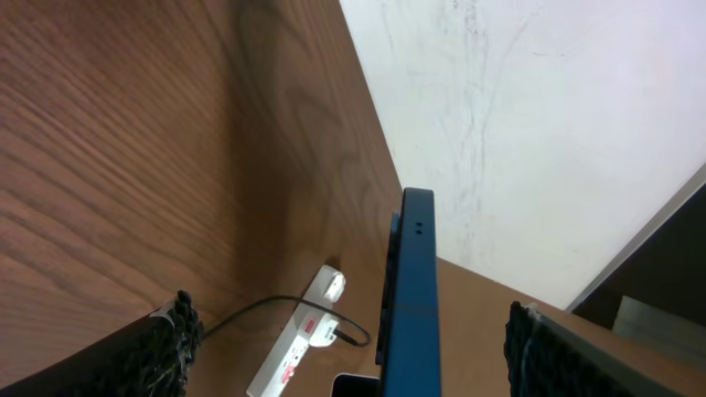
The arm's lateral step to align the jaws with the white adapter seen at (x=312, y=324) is 5.8 cm left.
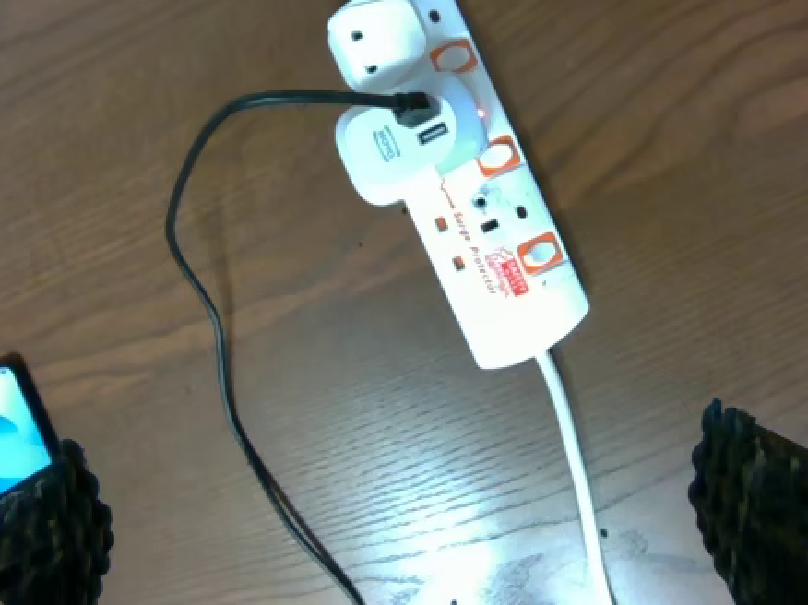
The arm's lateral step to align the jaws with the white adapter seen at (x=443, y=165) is 2.9 cm right.
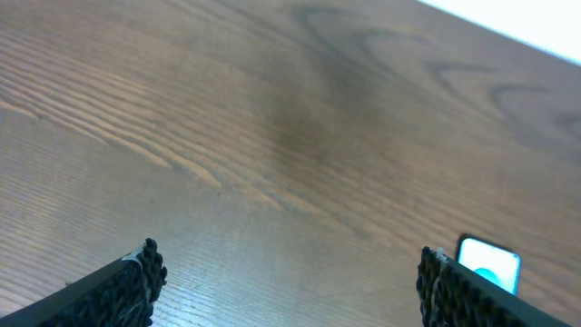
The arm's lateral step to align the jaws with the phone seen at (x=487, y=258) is 22.8 cm right.
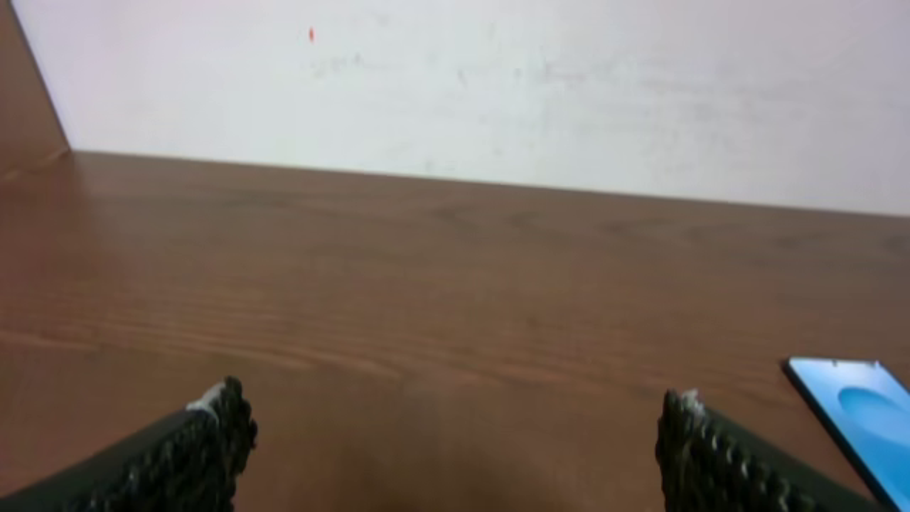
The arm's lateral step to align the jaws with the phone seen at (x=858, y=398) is 27.7 cm right.
